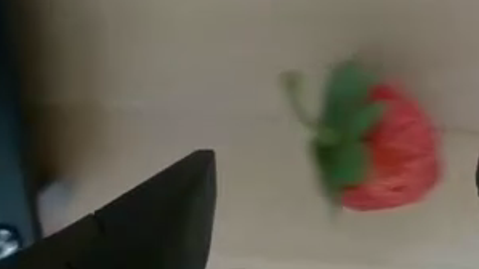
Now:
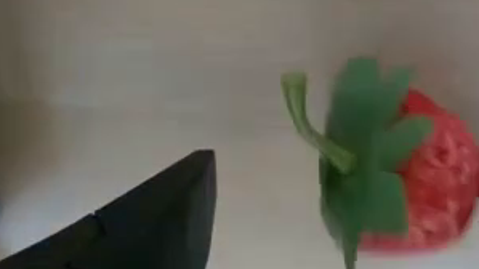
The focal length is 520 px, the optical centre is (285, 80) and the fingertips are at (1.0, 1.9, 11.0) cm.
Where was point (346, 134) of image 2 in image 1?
[333, 118]
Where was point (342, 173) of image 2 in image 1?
[328, 147]
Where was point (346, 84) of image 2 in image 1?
[335, 80]
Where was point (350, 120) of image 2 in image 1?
[334, 107]
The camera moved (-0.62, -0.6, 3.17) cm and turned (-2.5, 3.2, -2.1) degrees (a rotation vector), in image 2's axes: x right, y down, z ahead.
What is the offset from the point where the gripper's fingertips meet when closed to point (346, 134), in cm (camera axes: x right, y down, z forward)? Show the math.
In image 1: (333, 118)
Lens distortion: small
Corrected for the turn = (333, 118) rotated by (2.5, -3.2, 2.1) degrees = (303, 96)
Disparity in x = 303 - 346 = -43 px
Pixels from centre = 303 - 285 = 18 px
Depth = (focal length * move right - pixels from centre * move ahead) / disparity = (520 * (-0.62) - 18 * 3.17) / (-43) = (-322.4 - 57.06) / (-43) = -379.46 / (-43) = 8.8 cm
Right of the camera = (x - centre x) * depth / focal length = (346 - 285) * 8.8 / 520 = 1.0 cm
Down from the camera = (y - centre y) * depth / focal length = (134 - 80) * 8.8 / 520 = 0.9 cm
Offset = (right, down, depth) - fingertips = (1.0, 0.9, 8.8) - (1.0, 1.9, 11.0) = (0.0, -1.0, -2.2) cm
Would the fingertips close on that exact spot? maybe
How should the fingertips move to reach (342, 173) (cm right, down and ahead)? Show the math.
In image 1: (328, 147)
Lens distortion: small
Corrected for the turn = (328, 147) rotated by (2.5, -3.2, 2.1) degrees = (297, 125)
Disparity in y = 125 - 173 = -48 px
Pixels from centre = 125 - 80 = 45 px
Depth = (focal length * move down - pixels from centre * move ahead) / disparity = (520 * (-0.6) - 45 * 3.17) / (-48) = (-312 - 142.65) / (-48) = -454.65 / (-48) = 9.5 cm
Right of the camera = (x - centre x) * depth / focal length = (342 - 285) * 9.5 / 520 = 1.0 cm
Down from the camera = (y - centre y) * depth / focal length = (173 - 80) * 9.5 / 520 = 1.7 cm
Offset = (right, down, depth) - fingertips = (1.0, 1.7, 9.5) - (1.0, 1.9, 11.0) = (0.0, -0.2, -1.5) cm
Would the fingertips close on that exact spot? yes
